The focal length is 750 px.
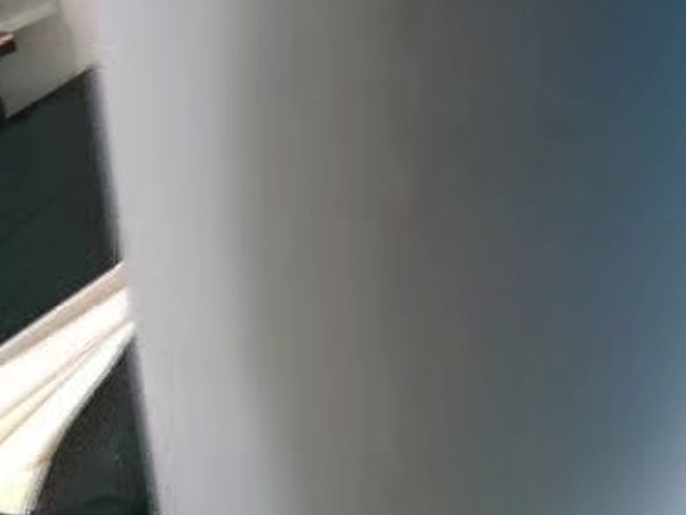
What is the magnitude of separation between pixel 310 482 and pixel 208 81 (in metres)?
0.033

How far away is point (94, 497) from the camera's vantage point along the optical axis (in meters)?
0.069

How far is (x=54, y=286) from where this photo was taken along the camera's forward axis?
527 millimetres

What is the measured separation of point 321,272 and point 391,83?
0.015 meters

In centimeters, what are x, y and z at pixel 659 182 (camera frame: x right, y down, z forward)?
(2.1, -0.5, 5.2)

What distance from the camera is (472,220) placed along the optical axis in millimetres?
52

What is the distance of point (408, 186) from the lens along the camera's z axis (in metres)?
0.051

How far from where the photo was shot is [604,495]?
0.211 feet

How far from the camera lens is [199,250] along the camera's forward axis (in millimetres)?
60

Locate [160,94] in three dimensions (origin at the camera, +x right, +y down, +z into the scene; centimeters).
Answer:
(-1.4, -1.3, 5.7)

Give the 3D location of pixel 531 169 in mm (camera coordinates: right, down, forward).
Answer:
(12, -6, 50)

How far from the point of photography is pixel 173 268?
6.3cm

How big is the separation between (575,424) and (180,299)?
3.3 cm

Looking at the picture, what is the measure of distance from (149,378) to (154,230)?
0.050ft

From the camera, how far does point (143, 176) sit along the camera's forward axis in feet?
0.197

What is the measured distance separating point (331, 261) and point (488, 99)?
0.053 feet

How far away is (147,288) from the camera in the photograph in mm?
66

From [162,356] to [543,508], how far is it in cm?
3.4
